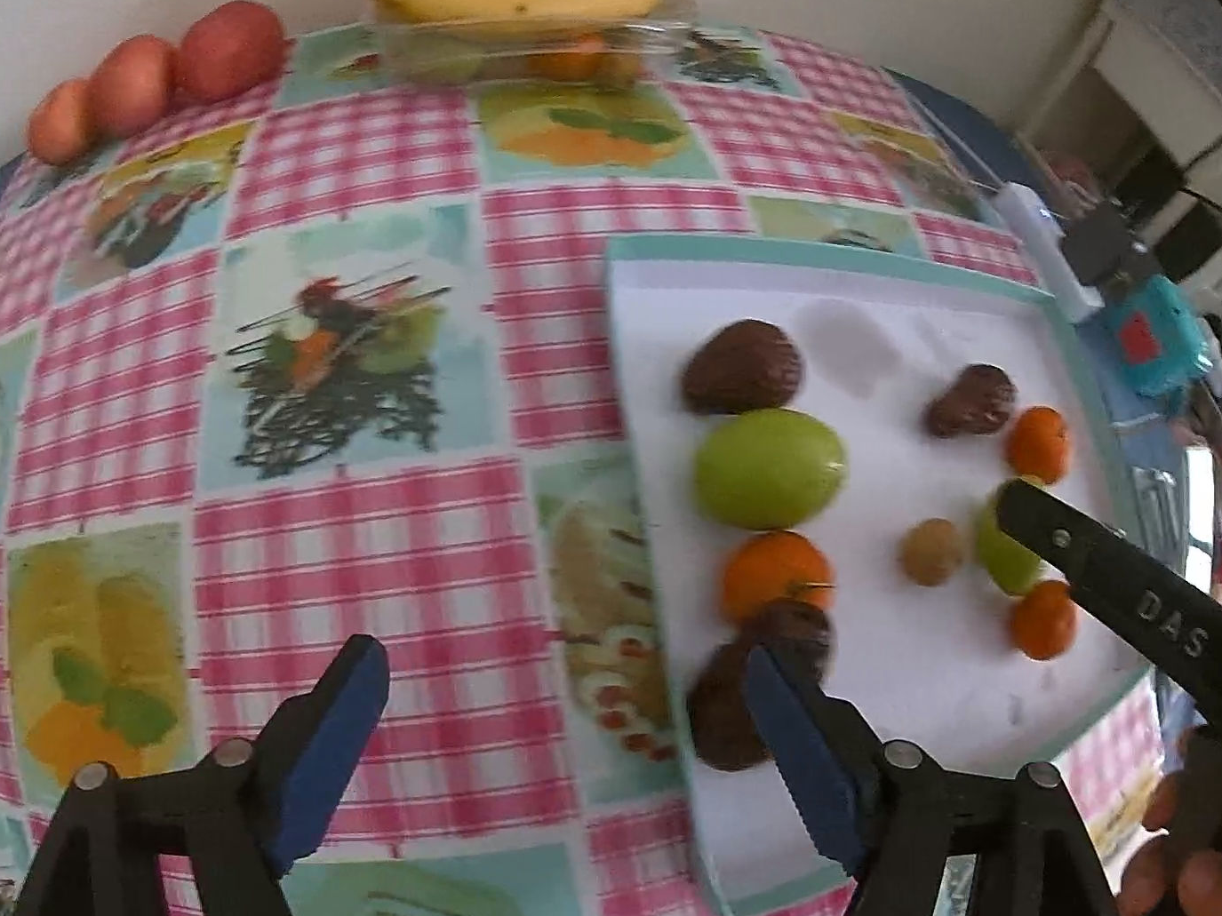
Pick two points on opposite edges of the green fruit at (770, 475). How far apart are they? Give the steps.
Real size ≈ 3.7 cm
Edge pixels: (765, 408), (774, 528)
Size in the image = √((774 - 765)² + (528 - 408)²) = 120 px
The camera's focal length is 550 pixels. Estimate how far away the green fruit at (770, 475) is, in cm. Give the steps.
Depth = focal length · real size / size in the image = 550 · 3.7 / 120 = 17.0 cm
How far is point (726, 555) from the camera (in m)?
0.178
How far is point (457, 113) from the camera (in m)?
0.238
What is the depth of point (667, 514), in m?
0.181
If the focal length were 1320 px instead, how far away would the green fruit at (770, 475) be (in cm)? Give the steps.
Depth = focal length · real size / size in the image = 1320 · 3.7 / 120 = 40.7 cm
